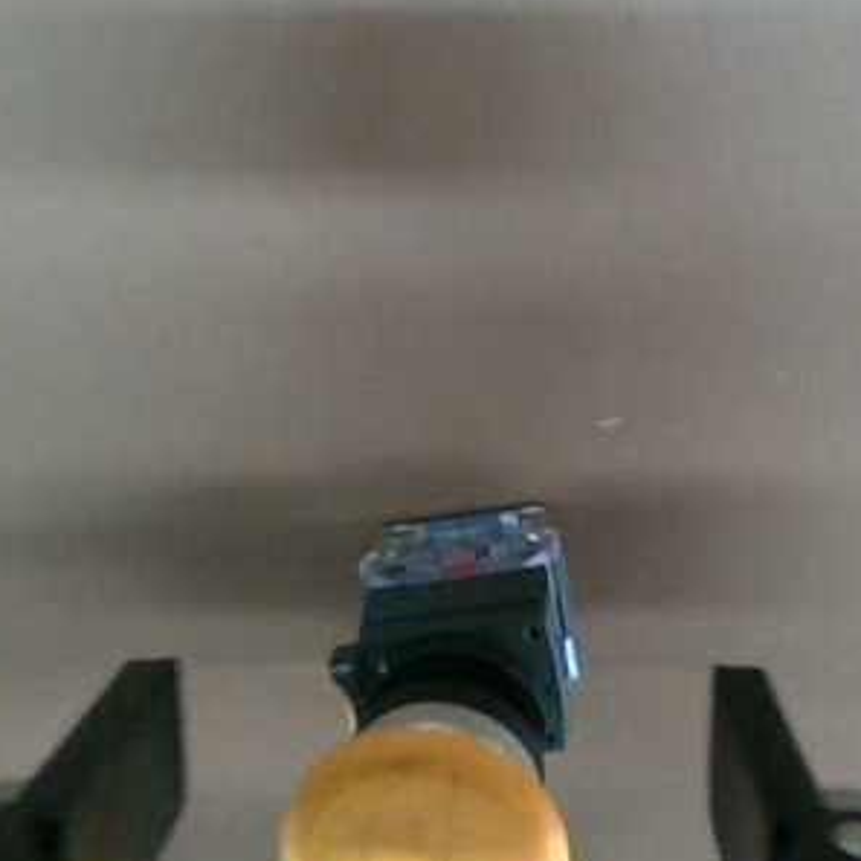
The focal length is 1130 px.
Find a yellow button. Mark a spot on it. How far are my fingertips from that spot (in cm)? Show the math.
Where the fingertips would meet: pixel (455, 714), depth ≈ 16.4 cm
Yellow button: pixel (421, 845), depth ≈ 14.0 cm
Forward = object depth - fingertip depth = 14.0 - 16.4 = -2.4 cm
Right of the fingertips ≈ -0.3 cm
Down from the fingertips ≈ 0.8 cm
Total distance = √(forward² + right² + down²) = √((-2.4)² + (-0.3)² + 0.8²) = 2.5 cm
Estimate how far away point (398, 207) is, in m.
0.198
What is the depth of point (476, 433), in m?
0.210
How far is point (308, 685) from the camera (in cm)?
22.3
